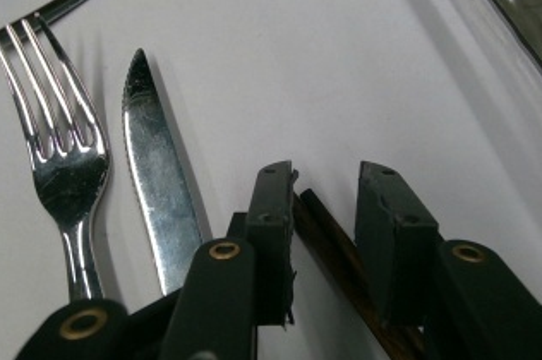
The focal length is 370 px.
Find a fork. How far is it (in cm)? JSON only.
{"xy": [69, 156], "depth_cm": 11.4}
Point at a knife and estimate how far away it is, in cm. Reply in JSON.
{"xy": [158, 160], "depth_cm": 11.4}
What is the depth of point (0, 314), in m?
0.100
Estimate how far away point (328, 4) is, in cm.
14.1
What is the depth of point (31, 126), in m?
0.120
